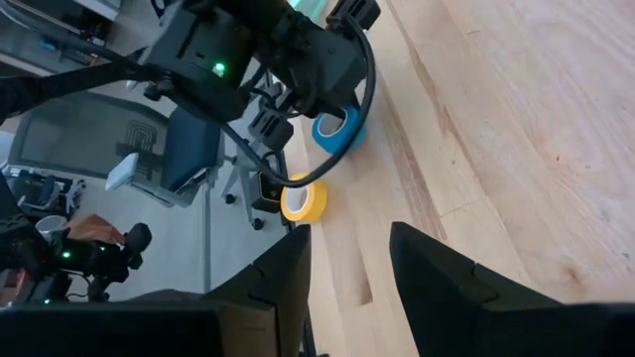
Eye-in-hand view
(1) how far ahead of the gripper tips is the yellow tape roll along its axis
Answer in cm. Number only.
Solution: 27.4
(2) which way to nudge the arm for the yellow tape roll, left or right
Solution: left
